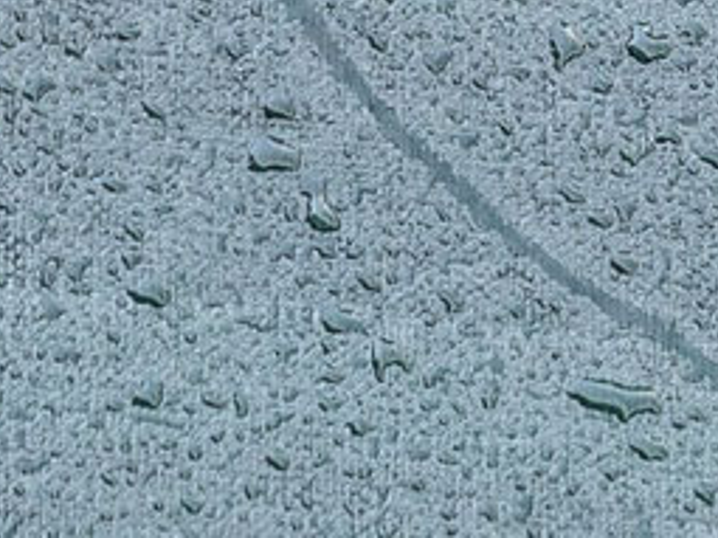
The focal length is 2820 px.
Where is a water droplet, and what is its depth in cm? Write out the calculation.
Pixel: (615, 398)
Edge pixels: (570, 390), (657, 407)
Size in pixels = √((657 − 570)² + (407 − 390)²) = 89 px
Actual size ≈ 1.6 cm
Distance from the camera = focal length × actual size / size in pixels = 2820 × 1.6 / 89 = 50.7 cm
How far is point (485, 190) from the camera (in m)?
0.512
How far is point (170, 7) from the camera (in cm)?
51.2
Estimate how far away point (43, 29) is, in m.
0.509
